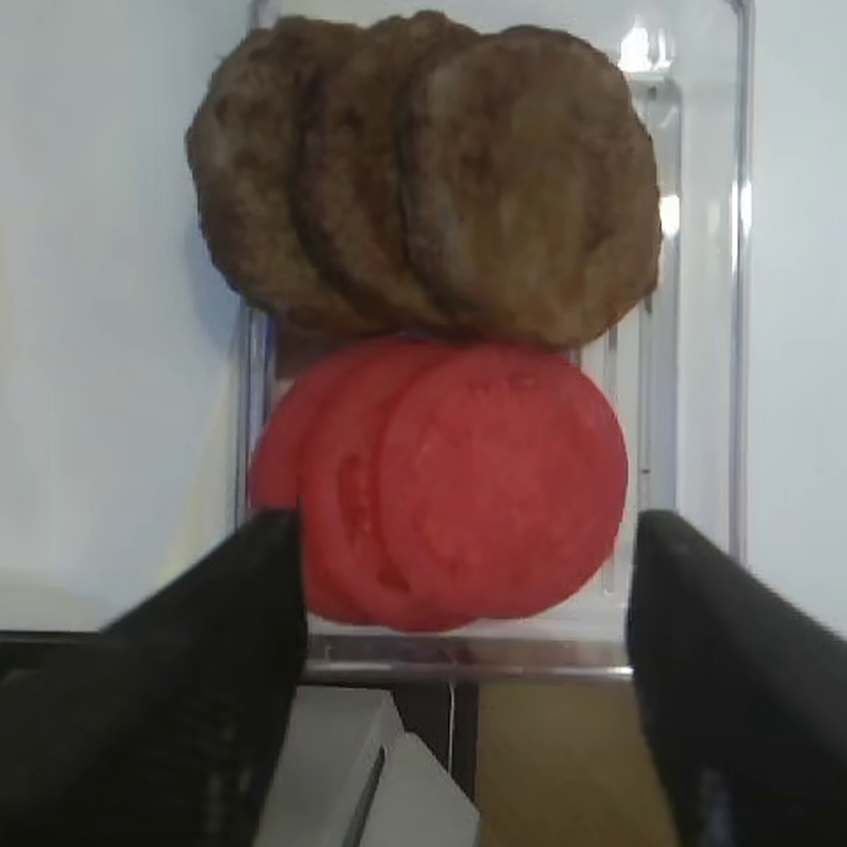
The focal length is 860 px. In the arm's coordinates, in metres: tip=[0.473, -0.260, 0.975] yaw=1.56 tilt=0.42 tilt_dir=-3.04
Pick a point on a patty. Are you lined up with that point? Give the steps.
Patty: pixel (530, 175)
Spot straight below the gripper: (485, 502)
Error right in the picture ≈ 0.011 m
Error up in the picture ≈ 0.086 m
Picture right, in the arm's axes = (cos(yaw), sin(yaw)) = (cos(1.56), sin(1.56)) = (0.011, 1.000)
Picture up, in the arm's axes = (-sin(yaw), cos(yaw)) = (-1.000, 0.011)
Move = error right × picture right + error up × picture up = 0.011 × (0.011, 1.000) + 0.086 × (-1.000, 0.011) = (-0.086, 0.012) m
New position = tip + move = (0.473, -0.260) + (-0.086, 0.012) = (0.387, -0.248) m
Length of the move = √((-0.086)² + 0.012²) = 0.087 m
Lined up (within 0.02 m)? 0.087 ≥ 0.02, so no
